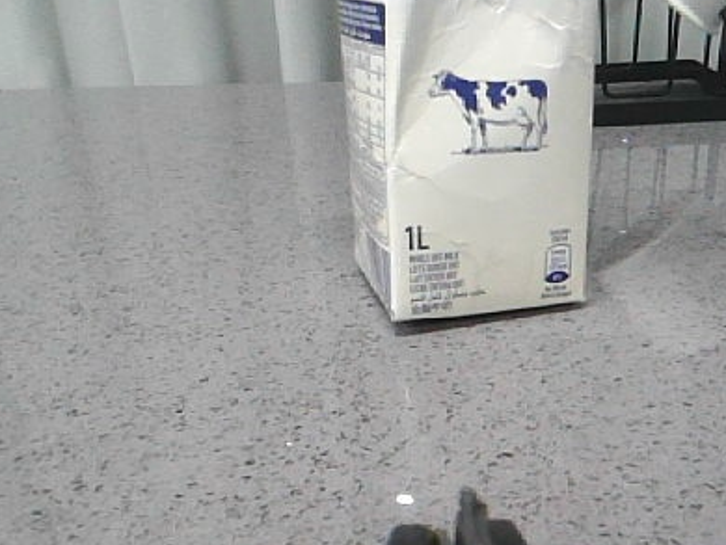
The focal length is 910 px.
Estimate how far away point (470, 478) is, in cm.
24.6
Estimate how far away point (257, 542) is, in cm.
22.6
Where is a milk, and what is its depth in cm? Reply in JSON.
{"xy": [466, 64], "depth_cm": 28.8}
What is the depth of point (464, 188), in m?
0.304
